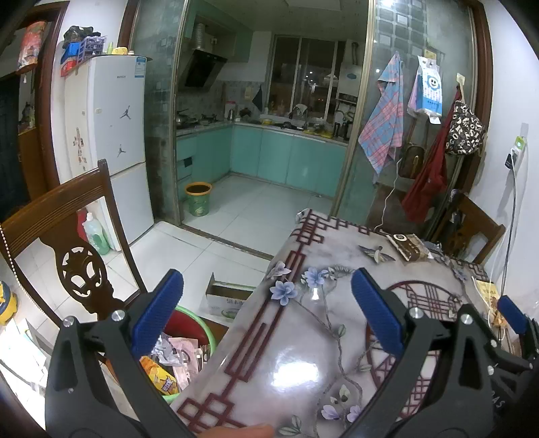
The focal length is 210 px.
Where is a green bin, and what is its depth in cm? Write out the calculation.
Pixel: (198, 199)
Opposite edges: (186, 198), (209, 199)
Apparent size = √((209 - 186)² + (199 - 198)²) = 23 px
Actual size ≈ 21.6 cm
Distance = focal length · actual size / apparent size = 210 · 21.6 / 23 = 197.2 cm
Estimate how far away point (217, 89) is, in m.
2.735
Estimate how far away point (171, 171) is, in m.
1.522
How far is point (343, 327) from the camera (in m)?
0.346
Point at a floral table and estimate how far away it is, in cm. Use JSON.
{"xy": [303, 353], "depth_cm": 29.7}
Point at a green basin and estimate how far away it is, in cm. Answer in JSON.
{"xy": [199, 323], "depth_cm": 39.3}
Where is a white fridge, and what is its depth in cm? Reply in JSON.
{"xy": [114, 142], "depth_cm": 105.0}
